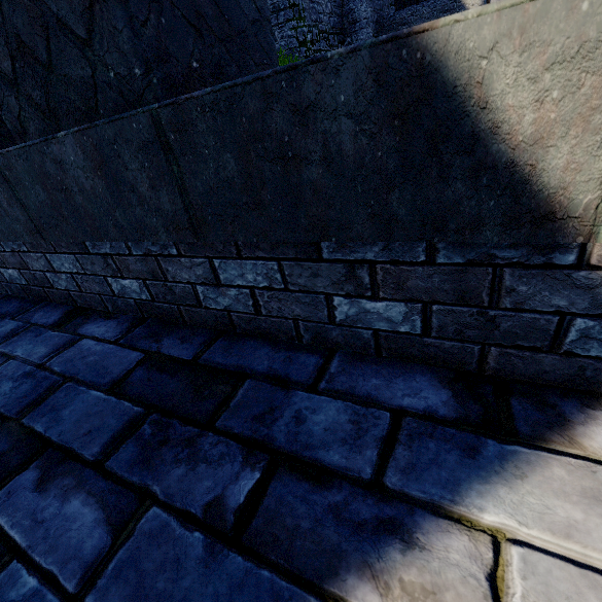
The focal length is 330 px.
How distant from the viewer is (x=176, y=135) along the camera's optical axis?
1.22m

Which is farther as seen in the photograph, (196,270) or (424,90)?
(196,270)

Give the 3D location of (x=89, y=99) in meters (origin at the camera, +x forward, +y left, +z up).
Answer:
(1.66, 1.07, 1.01)

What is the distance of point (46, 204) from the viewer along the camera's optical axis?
184 centimetres

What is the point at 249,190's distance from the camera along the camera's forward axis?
3.98 feet

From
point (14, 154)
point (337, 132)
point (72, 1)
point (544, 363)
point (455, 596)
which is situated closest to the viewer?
point (455, 596)

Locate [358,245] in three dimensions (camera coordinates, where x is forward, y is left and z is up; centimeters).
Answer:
(115, -20, 19)

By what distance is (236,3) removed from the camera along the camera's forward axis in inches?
75.0

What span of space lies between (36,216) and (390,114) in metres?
2.13

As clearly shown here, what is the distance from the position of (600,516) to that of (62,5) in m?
2.59

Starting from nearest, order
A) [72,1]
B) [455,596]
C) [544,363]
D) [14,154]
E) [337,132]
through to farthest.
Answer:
[455,596], [337,132], [544,363], [72,1], [14,154]

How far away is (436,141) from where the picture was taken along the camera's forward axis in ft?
2.91

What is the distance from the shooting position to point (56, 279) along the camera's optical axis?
7.68 feet

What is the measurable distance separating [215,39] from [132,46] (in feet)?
1.80

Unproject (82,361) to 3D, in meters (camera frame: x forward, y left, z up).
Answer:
(1.77, 1.21, -0.34)

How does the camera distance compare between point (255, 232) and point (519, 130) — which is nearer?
point (519, 130)

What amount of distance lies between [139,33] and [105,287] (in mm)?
1376

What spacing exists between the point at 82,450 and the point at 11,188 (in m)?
1.66

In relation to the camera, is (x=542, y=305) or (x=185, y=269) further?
(x=185, y=269)

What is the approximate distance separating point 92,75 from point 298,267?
4.55 feet

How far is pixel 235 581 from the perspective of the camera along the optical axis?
797 mm

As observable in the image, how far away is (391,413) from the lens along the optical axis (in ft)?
3.78

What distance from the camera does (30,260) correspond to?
2.36 metres
